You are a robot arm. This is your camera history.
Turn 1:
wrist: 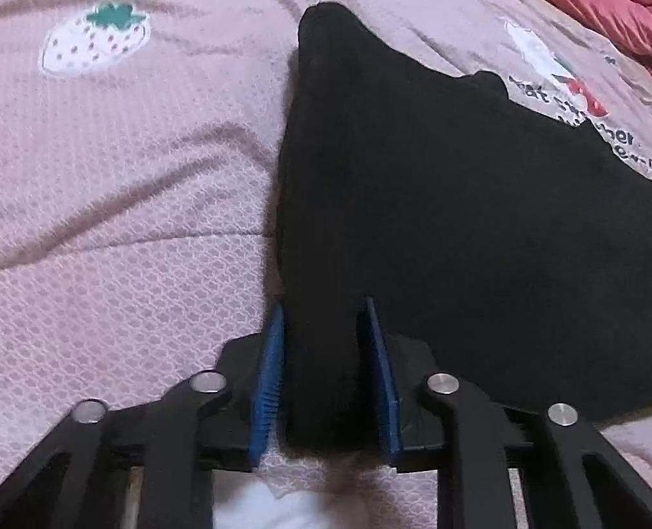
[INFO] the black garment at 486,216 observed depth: 174 millimeters
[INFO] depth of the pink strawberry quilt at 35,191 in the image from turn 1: 121 millimeters
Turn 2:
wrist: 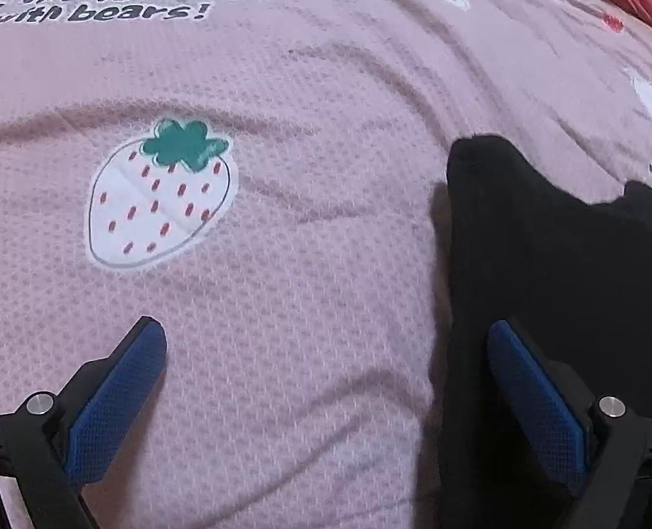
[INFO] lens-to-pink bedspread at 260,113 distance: 172 millimeters
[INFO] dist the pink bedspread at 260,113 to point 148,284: 94 millimeters
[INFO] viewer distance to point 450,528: 98 millimeters
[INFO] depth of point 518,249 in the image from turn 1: 171 millimeters
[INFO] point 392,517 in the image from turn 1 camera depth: 114 millimeters
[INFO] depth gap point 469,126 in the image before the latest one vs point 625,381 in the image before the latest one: 51 millimeters
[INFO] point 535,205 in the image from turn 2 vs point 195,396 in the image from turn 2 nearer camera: point 195,396 in the image from turn 2
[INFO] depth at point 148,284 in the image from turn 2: 130 millimeters
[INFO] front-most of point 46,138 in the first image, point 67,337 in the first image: point 67,337 in the first image
